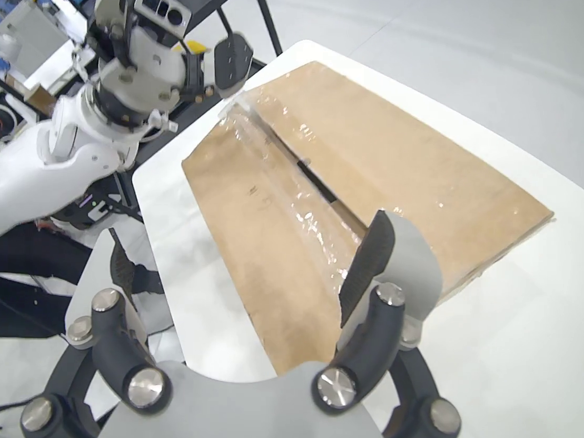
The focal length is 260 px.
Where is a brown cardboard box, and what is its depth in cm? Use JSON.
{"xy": [287, 246], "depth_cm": 23.7}
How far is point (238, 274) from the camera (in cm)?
25.0
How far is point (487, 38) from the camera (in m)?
1.070
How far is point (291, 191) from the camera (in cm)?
25.8
